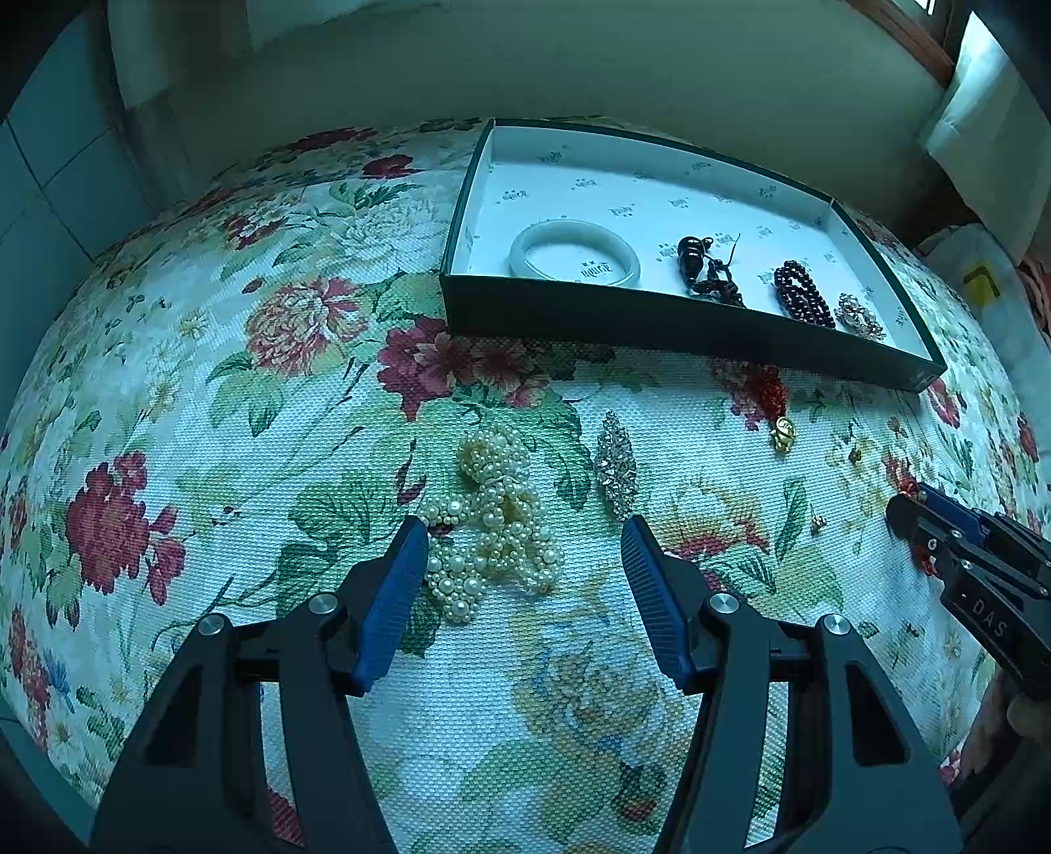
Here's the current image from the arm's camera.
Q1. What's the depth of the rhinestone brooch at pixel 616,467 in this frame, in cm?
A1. 14.1 cm

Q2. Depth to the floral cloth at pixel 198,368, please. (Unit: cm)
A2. 16.1 cm

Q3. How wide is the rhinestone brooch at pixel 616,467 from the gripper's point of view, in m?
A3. 0.015 m

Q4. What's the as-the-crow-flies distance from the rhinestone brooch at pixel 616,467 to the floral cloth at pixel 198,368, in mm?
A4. 210 mm

